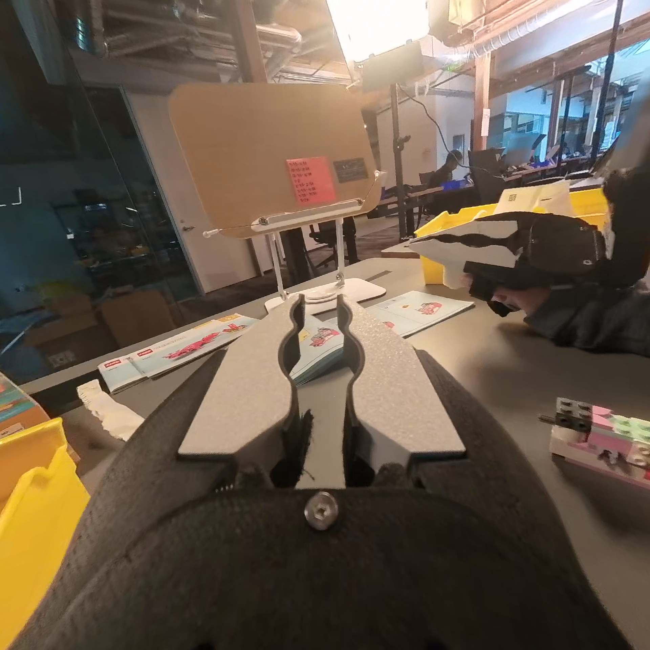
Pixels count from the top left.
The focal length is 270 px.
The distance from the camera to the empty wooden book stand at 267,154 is 18.0 inches.
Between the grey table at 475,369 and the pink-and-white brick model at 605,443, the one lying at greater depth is the grey table.
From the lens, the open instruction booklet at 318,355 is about 12.1 inches away.
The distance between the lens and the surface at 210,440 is 2.6 inches.
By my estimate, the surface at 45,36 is 84.5 inches from the camera.
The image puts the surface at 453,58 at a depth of 175.4 inches.
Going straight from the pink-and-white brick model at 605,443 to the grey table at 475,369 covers 4.9 inches.
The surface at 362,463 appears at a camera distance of 7.6 inches.
